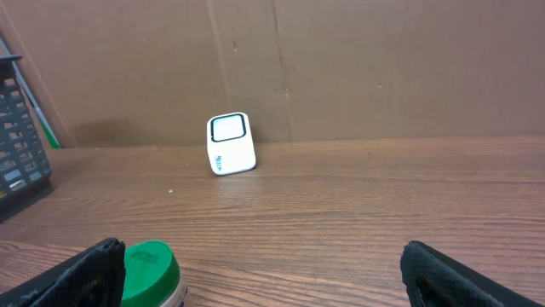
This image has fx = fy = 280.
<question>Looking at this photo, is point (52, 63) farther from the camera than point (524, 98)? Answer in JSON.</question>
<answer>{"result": true}</answer>
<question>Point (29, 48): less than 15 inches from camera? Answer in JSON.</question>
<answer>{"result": false}</answer>
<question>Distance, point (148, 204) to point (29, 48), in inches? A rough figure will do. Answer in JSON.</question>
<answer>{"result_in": 26}</answer>
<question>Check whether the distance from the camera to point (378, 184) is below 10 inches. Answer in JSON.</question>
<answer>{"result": false}</answer>
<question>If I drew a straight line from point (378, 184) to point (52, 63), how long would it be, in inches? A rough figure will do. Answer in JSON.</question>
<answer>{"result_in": 36}</answer>
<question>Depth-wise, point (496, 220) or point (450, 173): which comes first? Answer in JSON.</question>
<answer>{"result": "point (496, 220)"}</answer>
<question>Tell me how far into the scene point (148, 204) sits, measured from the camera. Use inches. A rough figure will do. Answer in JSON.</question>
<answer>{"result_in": 20}</answer>
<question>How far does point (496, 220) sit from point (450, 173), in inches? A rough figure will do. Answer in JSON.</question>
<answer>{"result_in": 5}</answer>
